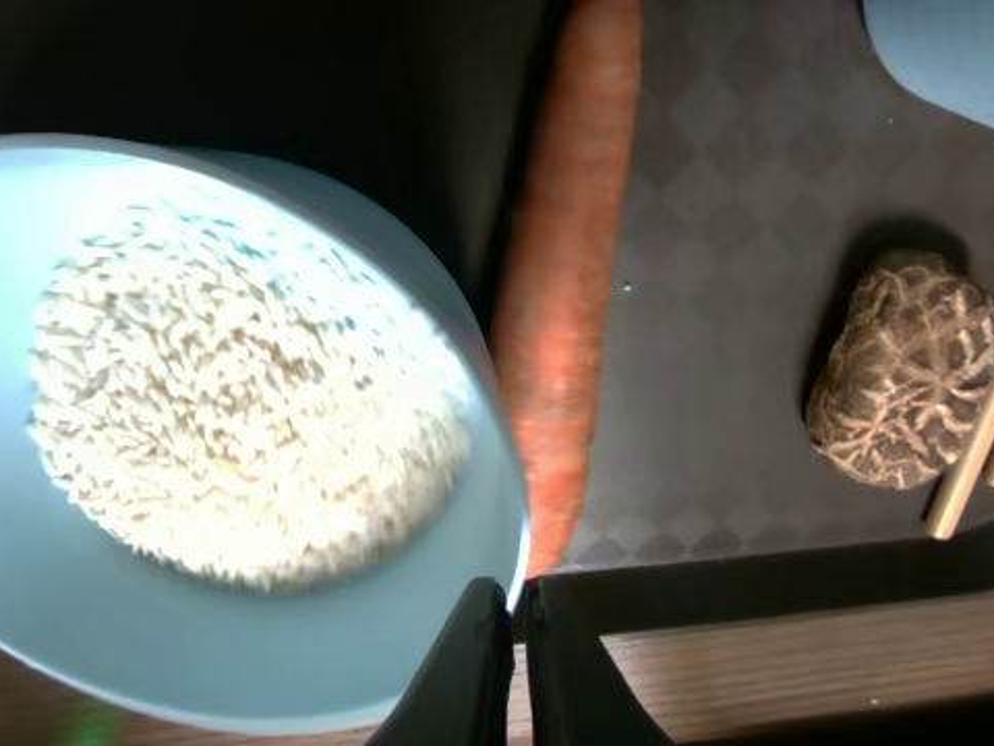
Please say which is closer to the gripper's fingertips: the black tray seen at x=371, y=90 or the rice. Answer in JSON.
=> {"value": "rice"}
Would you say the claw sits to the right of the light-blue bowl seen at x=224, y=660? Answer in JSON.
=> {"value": true}
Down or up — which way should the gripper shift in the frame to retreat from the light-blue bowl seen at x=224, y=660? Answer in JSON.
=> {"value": "up"}
